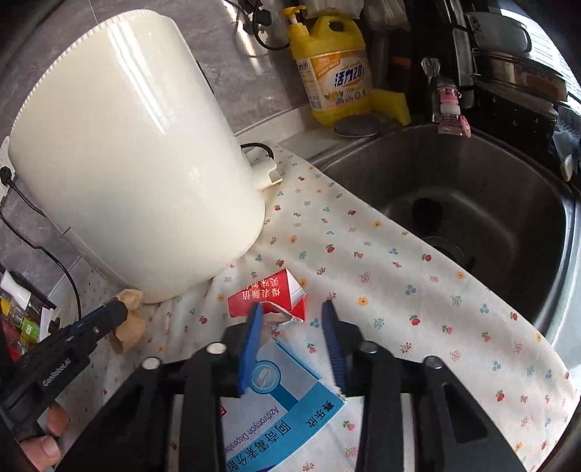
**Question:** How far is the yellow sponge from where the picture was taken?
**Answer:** About 30.5 centimeters.

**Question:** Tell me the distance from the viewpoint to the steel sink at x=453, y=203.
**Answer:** About 33.4 centimeters.

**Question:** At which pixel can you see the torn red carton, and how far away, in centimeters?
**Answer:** x=268, y=297, 15.3 centimeters

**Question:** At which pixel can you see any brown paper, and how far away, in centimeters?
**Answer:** x=129, y=326, 14.7 centimeters

